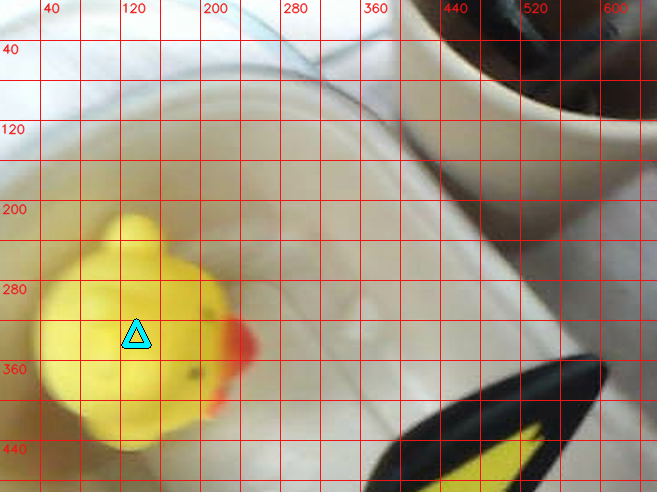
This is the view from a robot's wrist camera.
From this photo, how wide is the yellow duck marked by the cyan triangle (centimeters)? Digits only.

4.2

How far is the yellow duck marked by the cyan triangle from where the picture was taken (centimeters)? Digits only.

14.5

